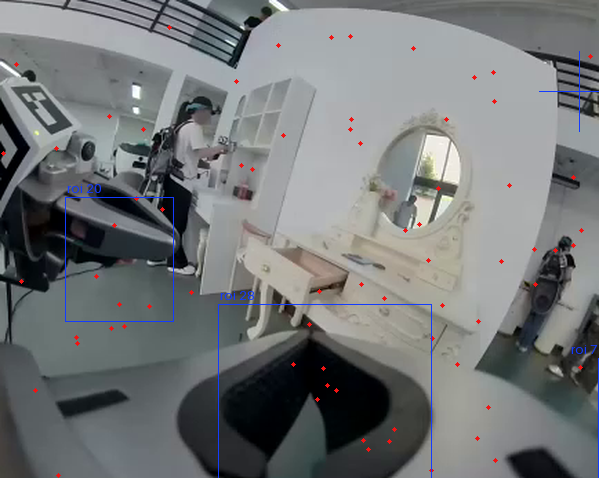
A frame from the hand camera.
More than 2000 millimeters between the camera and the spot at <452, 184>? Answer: No
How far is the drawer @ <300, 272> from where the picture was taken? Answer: Depth: 704 millimeters.
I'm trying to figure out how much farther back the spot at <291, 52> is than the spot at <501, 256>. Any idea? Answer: My estimate is 1154 millimeters.
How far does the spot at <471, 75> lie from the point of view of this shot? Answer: The depth is 713 millimeters.
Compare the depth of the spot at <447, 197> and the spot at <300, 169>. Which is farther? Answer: The spot at <300, 169> is further.
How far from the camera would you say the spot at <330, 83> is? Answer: Roughly 1445 millimeters from the viewpoint.
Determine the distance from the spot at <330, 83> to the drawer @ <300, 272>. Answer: I'd say 1594 millimeters.
